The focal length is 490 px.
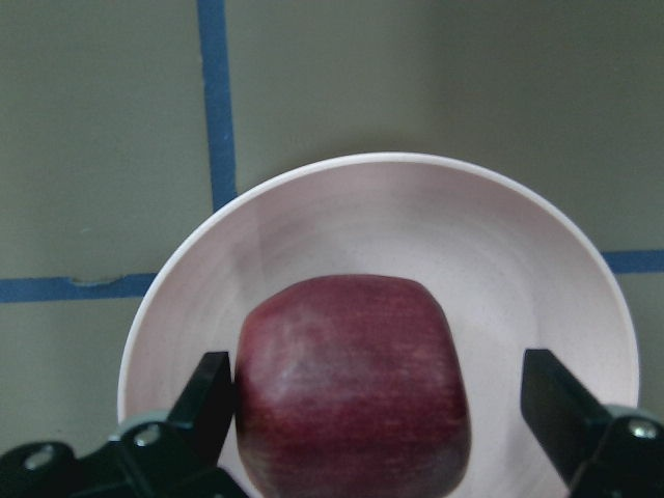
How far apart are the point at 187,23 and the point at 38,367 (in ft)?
0.501

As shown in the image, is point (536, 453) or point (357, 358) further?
point (536, 453)

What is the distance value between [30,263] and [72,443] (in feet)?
0.269

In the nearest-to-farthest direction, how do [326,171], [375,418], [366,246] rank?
[375,418] < [326,171] < [366,246]

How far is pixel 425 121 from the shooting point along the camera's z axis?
18.9 centimetres

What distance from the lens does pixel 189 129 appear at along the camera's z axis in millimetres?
186

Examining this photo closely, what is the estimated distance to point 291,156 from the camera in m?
0.189

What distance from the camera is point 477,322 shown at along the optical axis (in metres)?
0.201

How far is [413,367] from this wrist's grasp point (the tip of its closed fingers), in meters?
0.034

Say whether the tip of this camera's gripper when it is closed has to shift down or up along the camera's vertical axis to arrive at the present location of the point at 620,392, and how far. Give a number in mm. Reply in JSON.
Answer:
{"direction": "down", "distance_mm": 19}

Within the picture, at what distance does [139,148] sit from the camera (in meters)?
0.186

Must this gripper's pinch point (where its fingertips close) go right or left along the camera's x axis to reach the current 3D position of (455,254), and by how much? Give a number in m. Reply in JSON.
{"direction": "right", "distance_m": 0.034}

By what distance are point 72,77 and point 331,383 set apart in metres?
0.148

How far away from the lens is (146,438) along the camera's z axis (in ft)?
0.322

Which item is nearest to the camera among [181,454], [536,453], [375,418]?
[181,454]

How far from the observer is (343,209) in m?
0.180

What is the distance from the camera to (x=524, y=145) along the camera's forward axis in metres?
0.193

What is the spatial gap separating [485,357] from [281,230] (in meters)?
0.101

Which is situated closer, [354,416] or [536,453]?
[354,416]

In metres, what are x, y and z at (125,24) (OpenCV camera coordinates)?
(-0.079, -0.081, 0.176)

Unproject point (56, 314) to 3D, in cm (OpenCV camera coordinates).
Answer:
(-11.6, 2.8, 19.9)

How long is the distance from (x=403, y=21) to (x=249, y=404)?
14.5cm

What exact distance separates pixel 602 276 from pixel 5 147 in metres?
0.229

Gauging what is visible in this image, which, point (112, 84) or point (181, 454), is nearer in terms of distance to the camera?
point (181, 454)

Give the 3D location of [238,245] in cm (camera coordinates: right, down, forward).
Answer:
(-3.7, -0.1, 17.7)

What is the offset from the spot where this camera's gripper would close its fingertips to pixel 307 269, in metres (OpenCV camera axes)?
(-0.024, -0.030, 0.032)

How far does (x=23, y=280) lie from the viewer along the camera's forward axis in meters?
0.195
